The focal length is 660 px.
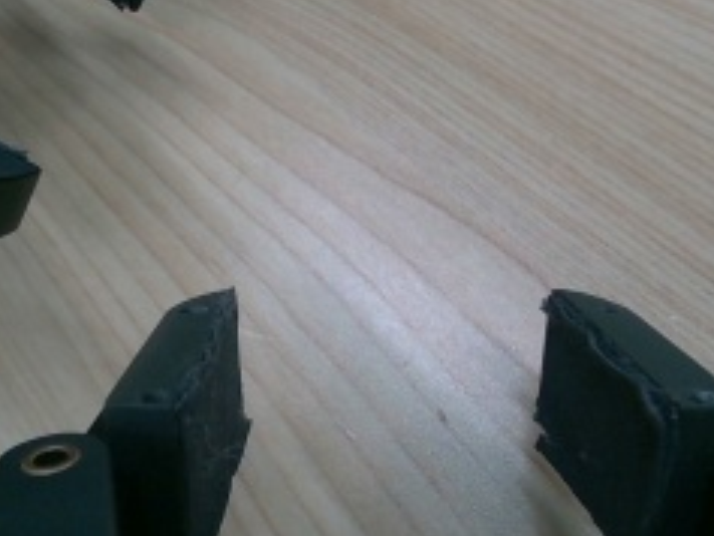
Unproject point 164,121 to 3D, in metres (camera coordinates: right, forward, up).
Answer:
(-0.046, 0.158, 0.035)

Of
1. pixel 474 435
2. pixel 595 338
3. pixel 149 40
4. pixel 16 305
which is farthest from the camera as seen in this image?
pixel 149 40

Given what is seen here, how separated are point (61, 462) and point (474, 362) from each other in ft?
0.245

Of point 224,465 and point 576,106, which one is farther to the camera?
point 576,106

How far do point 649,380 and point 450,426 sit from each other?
0.156 ft

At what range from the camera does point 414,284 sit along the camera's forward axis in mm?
128

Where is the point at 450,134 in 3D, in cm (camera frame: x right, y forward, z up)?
(2.0, 14.5, 2.9)

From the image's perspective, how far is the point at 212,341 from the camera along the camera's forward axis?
81 mm

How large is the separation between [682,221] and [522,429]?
0.171 ft

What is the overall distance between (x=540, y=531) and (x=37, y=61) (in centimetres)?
16.7

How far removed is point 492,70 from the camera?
0.152 meters

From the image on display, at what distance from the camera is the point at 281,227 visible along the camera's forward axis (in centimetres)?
13.9

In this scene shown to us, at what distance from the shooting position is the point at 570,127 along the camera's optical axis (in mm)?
141

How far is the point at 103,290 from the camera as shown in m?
0.137

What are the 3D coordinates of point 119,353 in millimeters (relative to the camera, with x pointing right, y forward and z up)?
(-48, 129, -17)

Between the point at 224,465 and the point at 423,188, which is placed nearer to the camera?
the point at 224,465

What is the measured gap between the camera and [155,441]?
0.067 meters

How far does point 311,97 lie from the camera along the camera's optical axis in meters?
0.155

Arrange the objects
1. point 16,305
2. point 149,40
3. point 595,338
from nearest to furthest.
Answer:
1. point 595,338
2. point 16,305
3. point 149,40

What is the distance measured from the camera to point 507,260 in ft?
0.420

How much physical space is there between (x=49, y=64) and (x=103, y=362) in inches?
3.61

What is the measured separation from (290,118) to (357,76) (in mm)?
19
